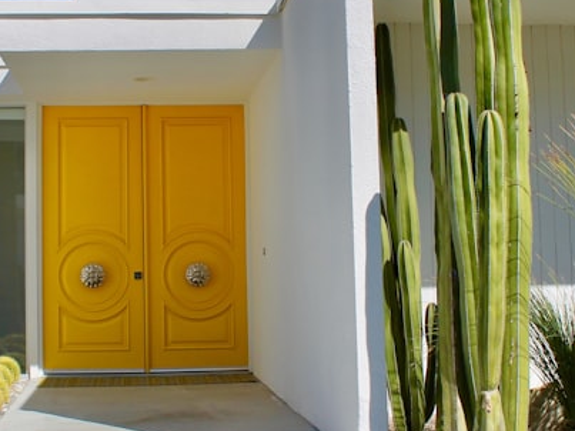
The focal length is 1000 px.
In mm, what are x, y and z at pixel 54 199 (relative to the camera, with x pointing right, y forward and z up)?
(-2271, 9684, 161)

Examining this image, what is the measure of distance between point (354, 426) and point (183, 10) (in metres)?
3.49

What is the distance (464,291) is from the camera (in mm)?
4563

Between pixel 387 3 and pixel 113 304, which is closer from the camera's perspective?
pixel 387 3

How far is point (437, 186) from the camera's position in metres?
4.78

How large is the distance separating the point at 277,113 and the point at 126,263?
2.85 m

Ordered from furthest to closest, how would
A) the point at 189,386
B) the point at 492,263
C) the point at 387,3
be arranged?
the point at 189,386 > the point at 387,3 > the point at 492,263

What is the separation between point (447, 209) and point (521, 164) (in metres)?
0.42

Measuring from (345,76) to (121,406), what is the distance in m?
3.79

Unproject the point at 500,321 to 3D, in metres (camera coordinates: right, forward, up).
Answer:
(0.91, 4.45, -0.46)

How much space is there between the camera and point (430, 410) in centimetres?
620

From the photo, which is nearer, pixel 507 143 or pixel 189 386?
pixel 507 143

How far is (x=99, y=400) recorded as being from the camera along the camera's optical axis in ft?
26.7

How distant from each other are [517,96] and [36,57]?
4.20 m

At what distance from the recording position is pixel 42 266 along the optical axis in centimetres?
960

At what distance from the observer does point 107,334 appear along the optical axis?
386 inches

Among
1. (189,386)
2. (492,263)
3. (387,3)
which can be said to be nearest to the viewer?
(492,263)

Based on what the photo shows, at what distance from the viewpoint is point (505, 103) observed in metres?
4.43

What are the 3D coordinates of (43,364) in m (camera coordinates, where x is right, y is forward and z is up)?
(-2.36, 9.65, -1.44)

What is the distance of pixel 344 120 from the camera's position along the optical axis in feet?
17.2

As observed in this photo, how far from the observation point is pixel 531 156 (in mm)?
7307

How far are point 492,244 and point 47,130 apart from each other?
631cm

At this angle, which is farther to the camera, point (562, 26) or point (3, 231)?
point (3, 231)
